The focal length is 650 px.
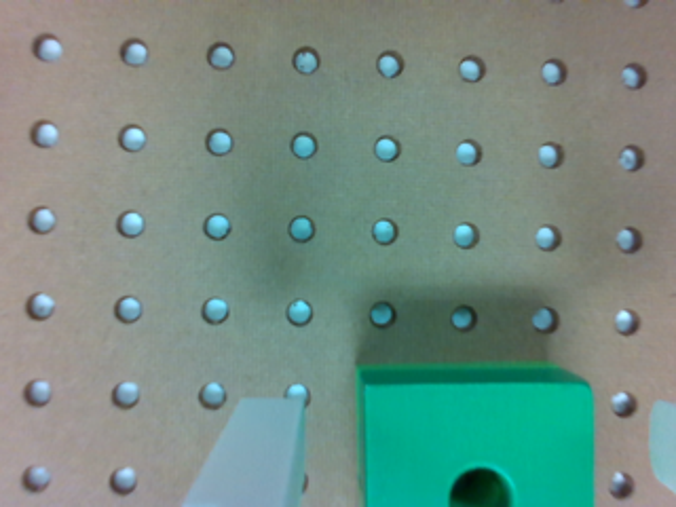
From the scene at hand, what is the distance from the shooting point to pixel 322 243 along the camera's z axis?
7.76 inches

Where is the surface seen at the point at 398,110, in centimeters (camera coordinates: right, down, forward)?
(1.8, -4.3, 19.8)

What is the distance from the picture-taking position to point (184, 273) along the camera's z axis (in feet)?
0.640

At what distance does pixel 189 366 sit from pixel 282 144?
0.238 feet

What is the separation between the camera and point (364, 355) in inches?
7.80

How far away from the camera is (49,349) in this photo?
19.3 centimetres

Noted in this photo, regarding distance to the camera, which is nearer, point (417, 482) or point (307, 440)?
point (417, 482)

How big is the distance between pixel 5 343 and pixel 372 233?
0.114 metres

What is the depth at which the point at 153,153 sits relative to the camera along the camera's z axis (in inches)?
7.66

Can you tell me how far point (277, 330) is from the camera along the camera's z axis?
0.645ft

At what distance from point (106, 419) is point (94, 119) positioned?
89 mm

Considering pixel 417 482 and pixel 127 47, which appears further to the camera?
pixel 127 47

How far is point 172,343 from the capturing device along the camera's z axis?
0.195m

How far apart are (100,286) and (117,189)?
0.029 m

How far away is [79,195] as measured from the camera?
193 millimetres

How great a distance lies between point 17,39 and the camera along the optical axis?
193 mm

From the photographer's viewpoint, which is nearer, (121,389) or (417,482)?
(417,482)

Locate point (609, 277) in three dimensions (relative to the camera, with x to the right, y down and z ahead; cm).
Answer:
(8.3, 0.8, 20.1)

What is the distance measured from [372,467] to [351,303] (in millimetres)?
51

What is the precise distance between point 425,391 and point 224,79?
0.476 ft

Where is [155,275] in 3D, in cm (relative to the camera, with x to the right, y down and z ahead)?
(-5.5, 0.7, 19.5)
